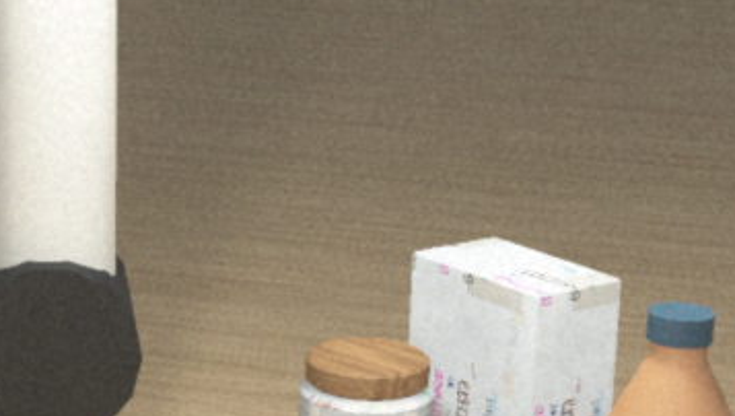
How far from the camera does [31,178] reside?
1138 millimetres

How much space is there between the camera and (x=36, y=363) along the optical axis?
114.6 cm

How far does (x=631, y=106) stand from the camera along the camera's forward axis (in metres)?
2.505

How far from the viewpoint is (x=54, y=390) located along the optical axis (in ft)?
3.777

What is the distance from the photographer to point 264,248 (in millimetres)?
1857

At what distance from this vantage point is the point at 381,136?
7.548ft

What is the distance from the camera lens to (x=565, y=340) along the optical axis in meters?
1.197

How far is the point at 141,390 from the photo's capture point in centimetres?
149.0

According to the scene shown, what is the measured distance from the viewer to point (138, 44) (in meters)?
2.785
